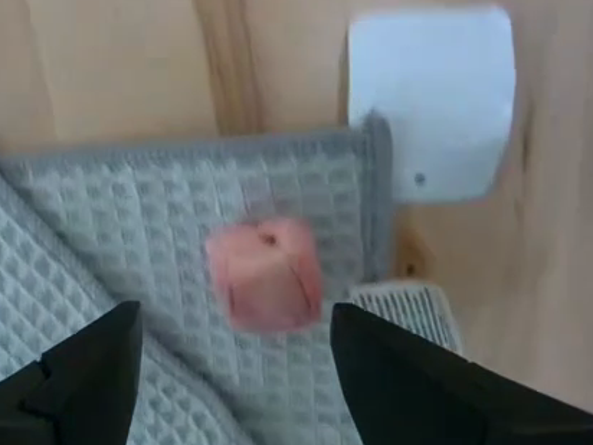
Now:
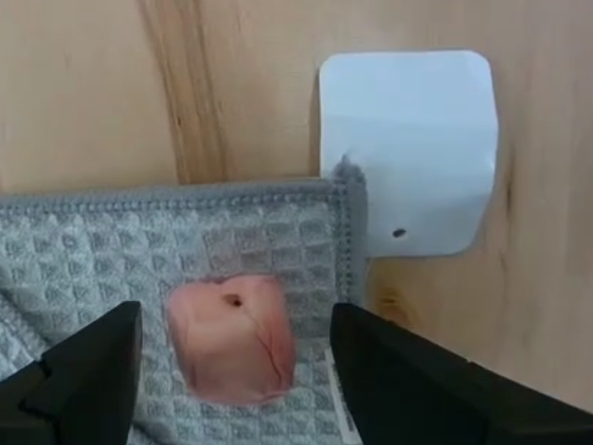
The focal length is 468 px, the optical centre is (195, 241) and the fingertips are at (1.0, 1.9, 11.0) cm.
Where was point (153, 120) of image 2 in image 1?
[194, 75]
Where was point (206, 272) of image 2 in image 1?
[243, 216]
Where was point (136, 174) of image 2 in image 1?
[178, 125]
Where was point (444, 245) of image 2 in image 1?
[461, 191]
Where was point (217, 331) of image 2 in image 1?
[254, 265]
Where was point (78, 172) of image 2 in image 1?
[125, 123]
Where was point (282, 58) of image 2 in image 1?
[315, 16]
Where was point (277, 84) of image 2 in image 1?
[309, 40]
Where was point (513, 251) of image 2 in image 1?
[528, 197]
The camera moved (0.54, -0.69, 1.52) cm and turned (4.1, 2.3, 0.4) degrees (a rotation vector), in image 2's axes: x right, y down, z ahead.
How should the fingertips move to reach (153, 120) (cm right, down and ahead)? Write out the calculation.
In image 1: (194, 75)
Lens distortion: small
Corrected for the turn = (194, 75) rotated by (-4.1, -2.3, -0.4) degrees = (174, 112)
Shift in x = 174 − 153 = 21 px
Pixels from centre = 174 − 195 = -21 px
Depth = (focal length × move right − pixels from centre × move ahead) / shift = (468 × 0.54 − (-21) × 1.52) / 21 = (252.72 − (-31.92)) / 21 = 284.64 / 21 = 13.6 cm
Right of the camera = (x − centre x) × depth / focal length = (153 − 195) × 13.6 / 468 = -1.2 cm
Down from the camera = (y − centre y) × depth / focal length = (120 − 241) × 13.6 / 468 = -3.5 cm
From the fingertips = (right, down, depth) − fingertips = (-1.2, -3.5, 13.6) − (1.0, 1.9, 11.0) = (-2.2, -5.4, 2.6) cm
If I closed now, would that point be between the fingertips? no
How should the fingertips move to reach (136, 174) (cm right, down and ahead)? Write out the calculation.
In image 1: (178, 125)
Lens distortion: small
Corrected for the turn = (178, 125) rotated by (-4.1, -2.3, -0.4) degrees = (159, 160)
Shift in x = 159 − 136 = 23 px
Pixels from centre = 159 − 195 = -36 px
Depth = (focal length × move right − pixels from centre × move ahead) / shift = (468 × 0.54 − (-36) × 1.52) / 23 = (252.72 − (-54.72)) / 23 = 307.44 / 23 = 13.4 cm
Right of the camera = (x − centre x) × depth / focal length = (136 − 195) × 13.4 / 468 = -1.7 cm
Down from the camera = (y − centre y) × depth / focal length = (174 − 241) × 13.4 / 468 = -1.9 cm
From the fingertips = (right, down, depth) − fingertips = (-1.7, -1.9, 13.4) − (1.0, 1.9, 11.0) = (-2.7, -3.8, 2.4) cm
If I closed now, would that point be between the fingertips? no
